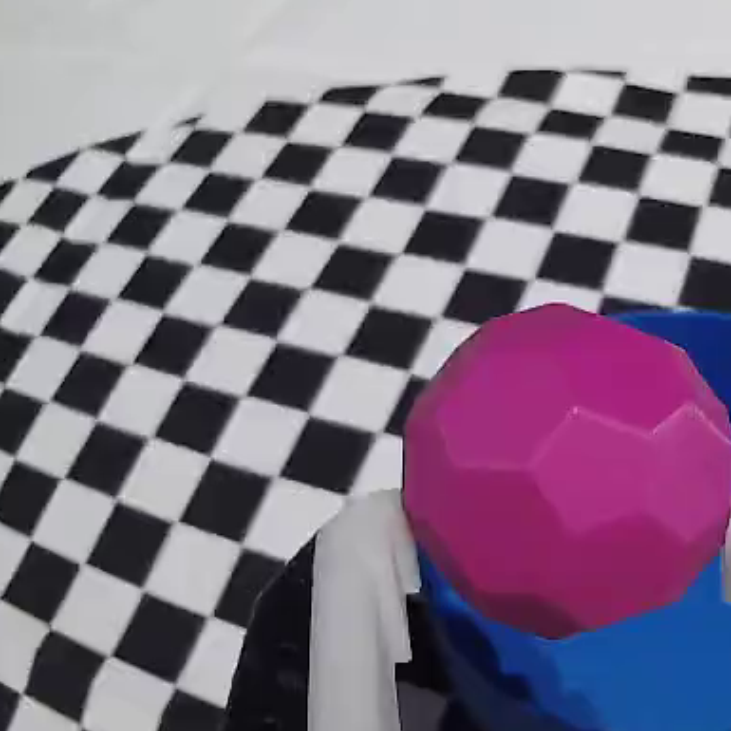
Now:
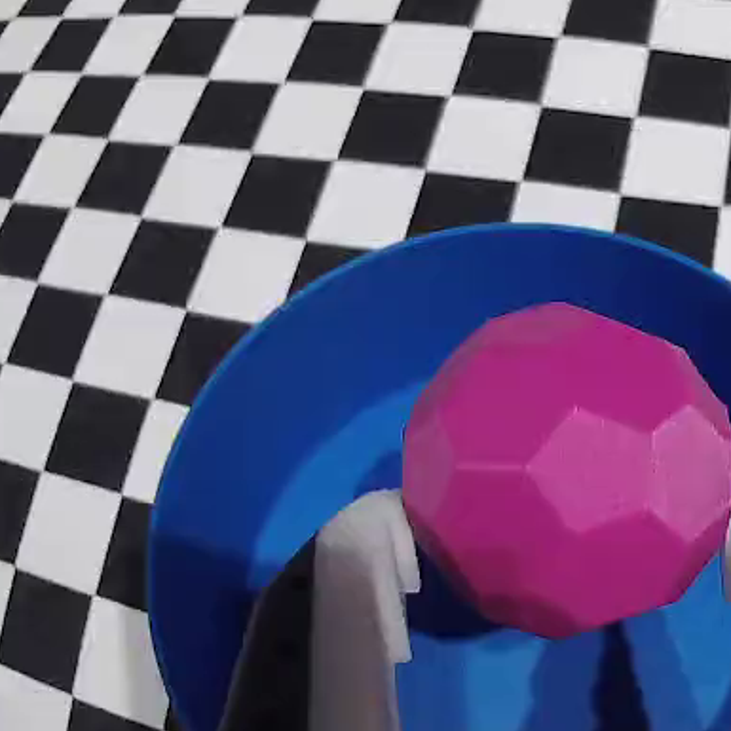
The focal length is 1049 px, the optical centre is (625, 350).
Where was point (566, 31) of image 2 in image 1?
[709, 202]
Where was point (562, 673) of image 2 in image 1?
[691, 630]
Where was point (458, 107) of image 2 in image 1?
[627, 249]
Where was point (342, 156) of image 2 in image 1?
[539, 275]
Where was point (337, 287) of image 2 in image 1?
hidden
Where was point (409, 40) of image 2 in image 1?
[589, 198]
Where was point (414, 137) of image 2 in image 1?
[594, 267]
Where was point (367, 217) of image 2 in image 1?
hidden
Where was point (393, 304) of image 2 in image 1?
hidden
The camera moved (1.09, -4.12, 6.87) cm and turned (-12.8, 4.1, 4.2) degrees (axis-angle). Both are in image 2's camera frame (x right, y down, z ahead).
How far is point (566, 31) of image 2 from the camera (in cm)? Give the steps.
Match in image 1: (709, 202)
Lens distortion: too large to triangulate
Depth by eye ≈ 22.6 cm
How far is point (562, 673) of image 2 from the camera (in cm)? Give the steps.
Match in image 1: (691, 630)
Lens distortion: too large to triangulate
Depth by eye ≈ 15.9 cm
